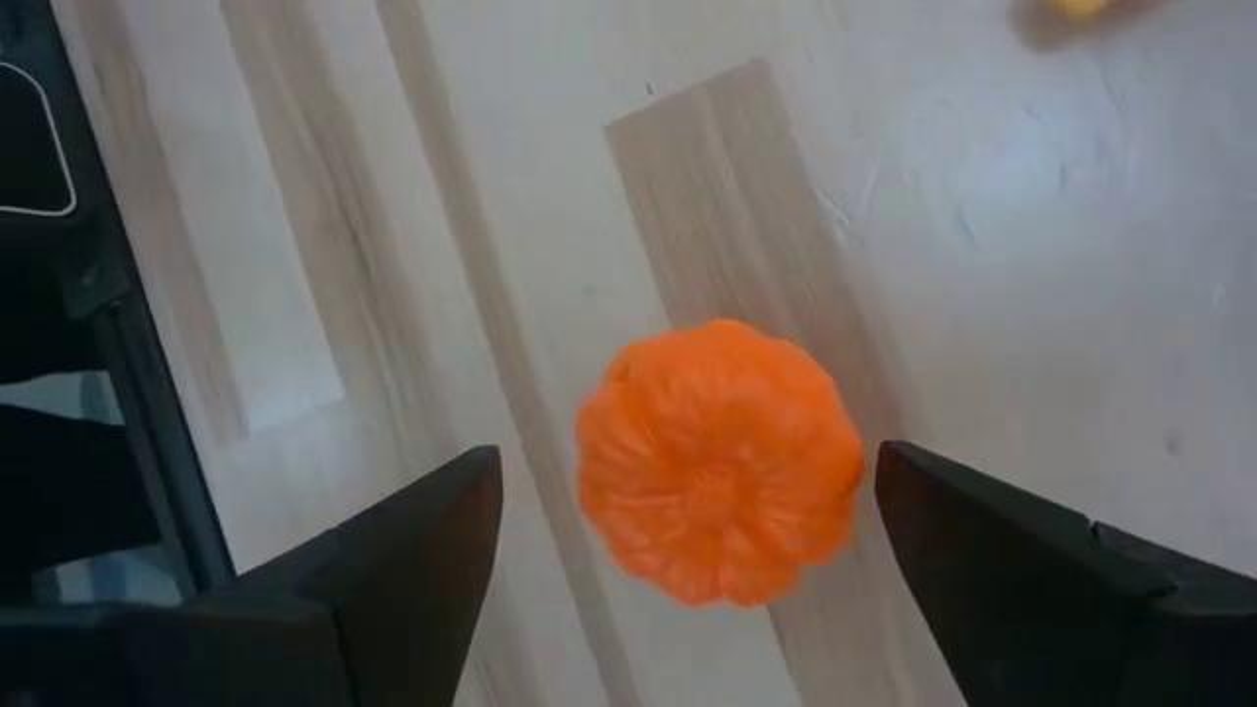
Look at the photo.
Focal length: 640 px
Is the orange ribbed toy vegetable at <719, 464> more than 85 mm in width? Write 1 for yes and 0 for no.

0

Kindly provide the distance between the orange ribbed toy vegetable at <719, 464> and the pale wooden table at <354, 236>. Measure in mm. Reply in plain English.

Looks like 113 mm.

